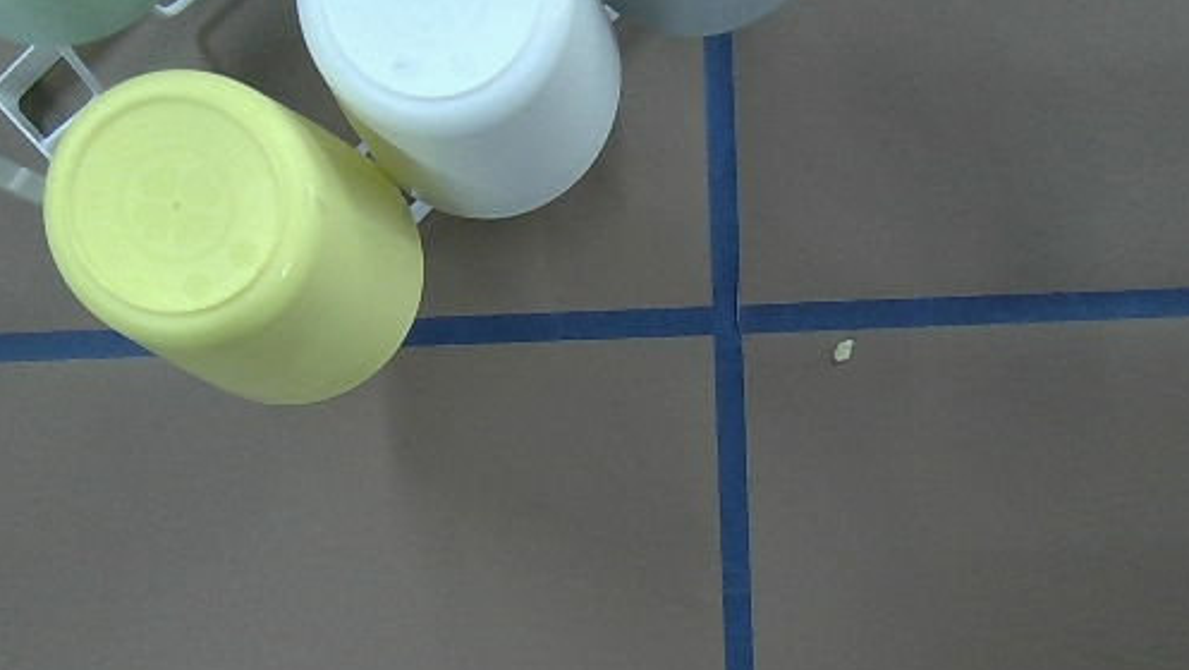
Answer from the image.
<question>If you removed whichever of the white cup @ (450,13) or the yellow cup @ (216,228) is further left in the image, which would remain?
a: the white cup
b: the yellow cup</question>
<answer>a: the white cup</answer>
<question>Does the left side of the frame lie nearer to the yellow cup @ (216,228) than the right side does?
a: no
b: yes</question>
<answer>b: yes</answer>
